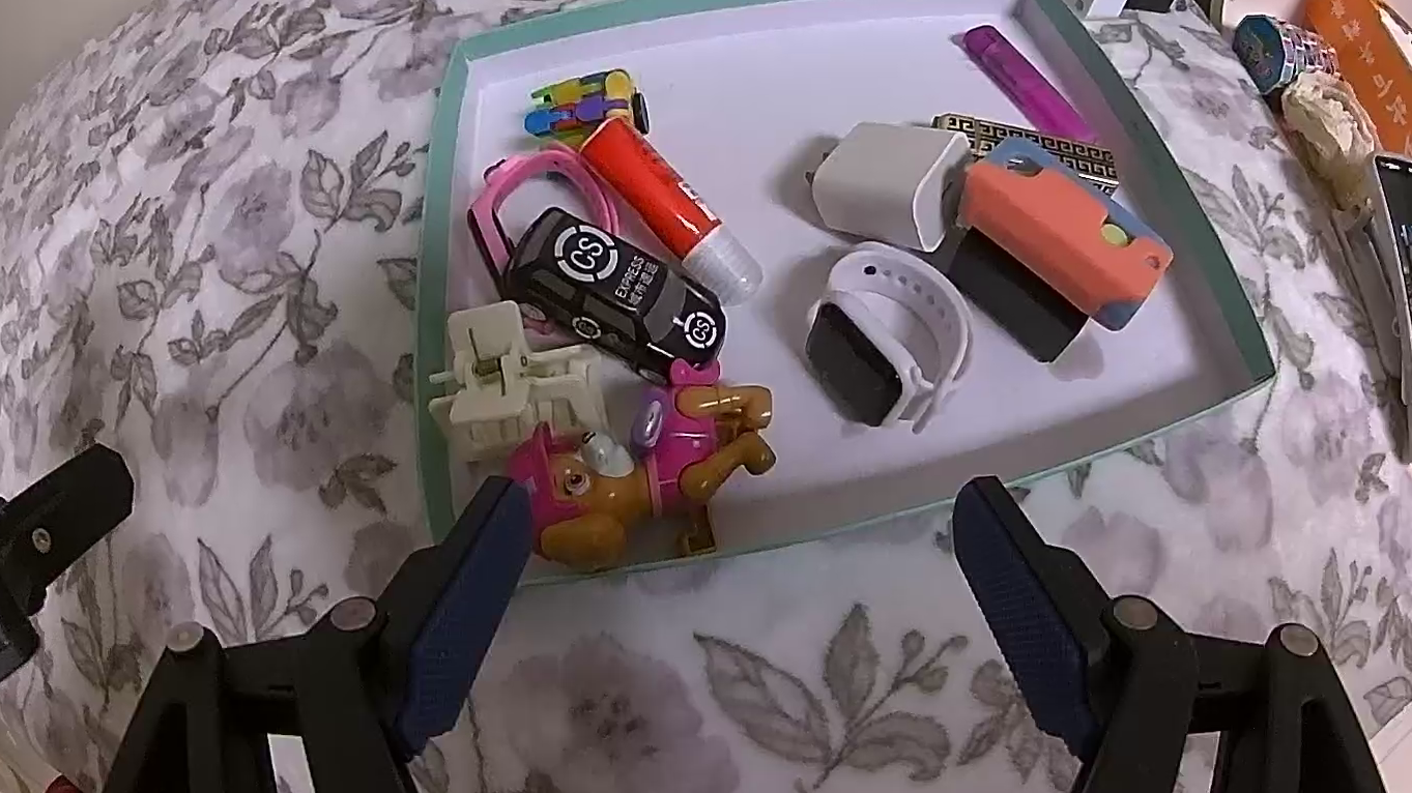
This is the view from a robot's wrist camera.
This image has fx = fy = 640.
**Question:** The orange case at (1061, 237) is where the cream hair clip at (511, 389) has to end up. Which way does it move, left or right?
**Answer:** Right.

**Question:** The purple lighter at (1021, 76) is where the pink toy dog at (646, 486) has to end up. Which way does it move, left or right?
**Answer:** Right.

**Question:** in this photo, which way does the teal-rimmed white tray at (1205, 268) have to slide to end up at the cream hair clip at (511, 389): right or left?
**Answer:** Left.

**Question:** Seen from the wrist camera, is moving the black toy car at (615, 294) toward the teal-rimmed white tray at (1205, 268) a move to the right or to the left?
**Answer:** Right.

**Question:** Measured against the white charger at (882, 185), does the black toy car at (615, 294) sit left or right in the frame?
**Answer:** Left.

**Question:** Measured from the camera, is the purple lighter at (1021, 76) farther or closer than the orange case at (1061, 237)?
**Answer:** Farther.

